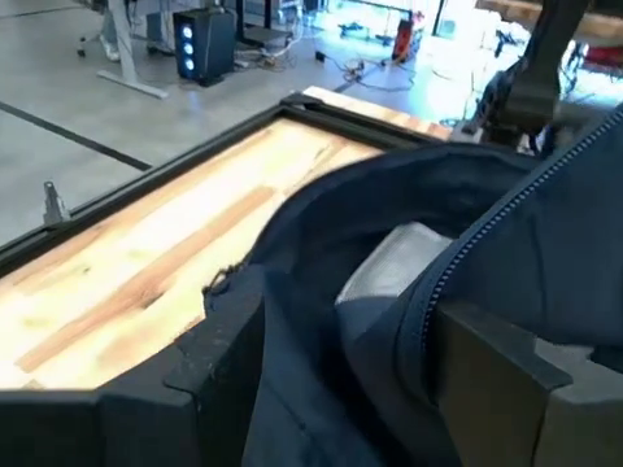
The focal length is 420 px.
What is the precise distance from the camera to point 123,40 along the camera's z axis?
305.7cm

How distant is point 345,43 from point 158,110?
7.962 ft

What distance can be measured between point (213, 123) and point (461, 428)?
2.938 meters

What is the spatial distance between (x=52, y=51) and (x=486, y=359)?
4.521m

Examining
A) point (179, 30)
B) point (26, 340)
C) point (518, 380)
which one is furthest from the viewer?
point (179, 30)

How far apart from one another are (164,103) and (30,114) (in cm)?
84.3

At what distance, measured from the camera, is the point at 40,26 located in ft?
13.532

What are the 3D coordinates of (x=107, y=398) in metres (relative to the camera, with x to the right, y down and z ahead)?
(-0.017, 0.014, 0.034)

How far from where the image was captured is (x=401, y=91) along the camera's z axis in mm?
3529

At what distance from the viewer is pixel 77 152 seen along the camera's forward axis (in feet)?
7.701

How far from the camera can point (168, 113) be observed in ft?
9.463

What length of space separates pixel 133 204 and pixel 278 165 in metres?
0.217

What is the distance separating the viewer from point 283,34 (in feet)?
14.151

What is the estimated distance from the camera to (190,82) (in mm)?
3370

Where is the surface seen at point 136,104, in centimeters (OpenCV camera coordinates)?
(-123.3, -91.1, 294.9)

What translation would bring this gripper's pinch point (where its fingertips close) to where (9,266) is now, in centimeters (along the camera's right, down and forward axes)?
(-30.8, 1.3, 30.0)

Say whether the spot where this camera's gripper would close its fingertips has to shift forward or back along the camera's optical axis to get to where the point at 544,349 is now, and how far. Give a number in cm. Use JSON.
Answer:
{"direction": "back", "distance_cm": 3.9}

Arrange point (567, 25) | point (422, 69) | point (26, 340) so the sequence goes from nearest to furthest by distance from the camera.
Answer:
point (26, 340), point (567, 25), point (422, 69)

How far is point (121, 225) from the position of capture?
0.489 metres

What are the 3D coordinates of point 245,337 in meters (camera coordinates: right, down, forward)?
(-0.013, 0.020, 0.080)

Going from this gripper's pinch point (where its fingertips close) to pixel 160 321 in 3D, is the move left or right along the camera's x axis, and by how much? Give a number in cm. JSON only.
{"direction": "left", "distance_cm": 14.9}

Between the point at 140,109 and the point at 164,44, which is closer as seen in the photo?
the point at 140,109

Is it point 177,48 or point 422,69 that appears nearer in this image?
point 177,48

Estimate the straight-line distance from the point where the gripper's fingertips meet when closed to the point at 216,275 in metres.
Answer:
0.347

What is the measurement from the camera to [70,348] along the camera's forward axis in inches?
13.87

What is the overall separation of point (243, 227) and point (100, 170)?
6.698ft
